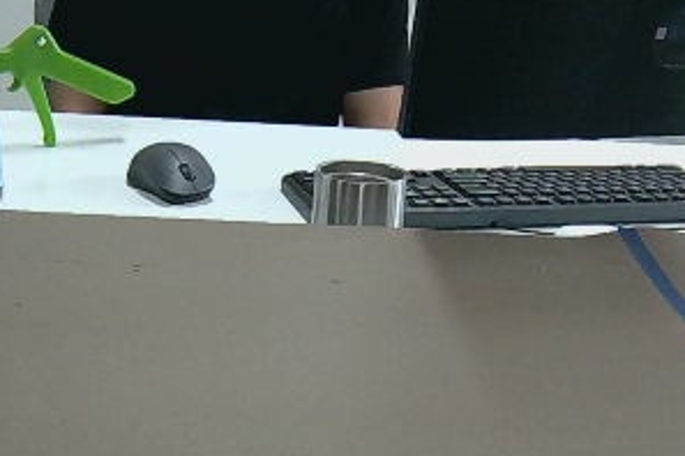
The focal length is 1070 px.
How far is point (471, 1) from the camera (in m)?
0.644
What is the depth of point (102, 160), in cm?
109.8
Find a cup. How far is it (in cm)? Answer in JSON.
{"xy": [358, 192], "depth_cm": 64.7}
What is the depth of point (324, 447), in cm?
39.2
